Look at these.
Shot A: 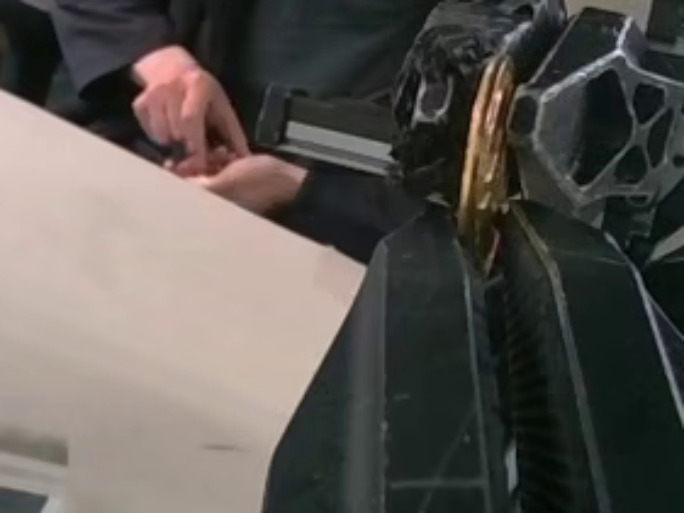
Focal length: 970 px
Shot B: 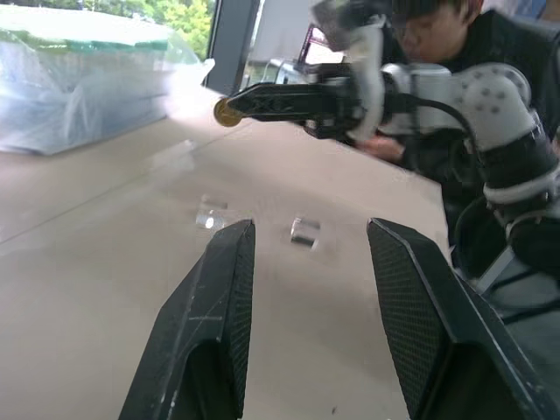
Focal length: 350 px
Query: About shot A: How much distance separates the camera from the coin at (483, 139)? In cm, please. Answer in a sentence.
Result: The range from the camera to the coin at (483, 139) is 9.6 centimeters.
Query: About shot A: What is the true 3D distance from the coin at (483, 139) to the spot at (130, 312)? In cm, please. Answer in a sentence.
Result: Taking depth into account, the coin at (483, 139) and the spot at (130, 312) are 41.3 centimeters apart.
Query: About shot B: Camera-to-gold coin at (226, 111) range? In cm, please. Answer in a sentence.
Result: Relative to the camera, the gold coin at (226, 111) sits at a depth of 26.3 centimeters.
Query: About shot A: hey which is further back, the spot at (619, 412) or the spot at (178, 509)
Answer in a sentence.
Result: From the camera's viewpoint, the farther of the spot at (619, 412) and the spot at (178, 509) is the spot at (178, 509).
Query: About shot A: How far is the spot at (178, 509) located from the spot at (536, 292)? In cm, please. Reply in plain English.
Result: Straight-line distance, the spot at (178, 509) to the spot at (536, 292): 32.6 centimeters.
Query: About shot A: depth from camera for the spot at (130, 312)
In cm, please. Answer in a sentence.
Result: Along the camera's viewing axis, the spot at (130, 312) is 48.9 centimeters out.
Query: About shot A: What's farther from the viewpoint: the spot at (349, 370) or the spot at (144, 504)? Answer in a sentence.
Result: Between the spot at (349, 370) and the spot at (144, 504), the object deeper in the scene is the spot at (144, 504).
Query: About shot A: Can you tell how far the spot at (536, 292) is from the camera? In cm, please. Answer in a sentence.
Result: The camera's distance to the spot at (536, 292) comes out to 7.6 centimeters.
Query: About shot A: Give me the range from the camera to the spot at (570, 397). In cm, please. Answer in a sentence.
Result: Along the camera's viewing axis, the spot at (570, 397) is 6.5 centimeters out.
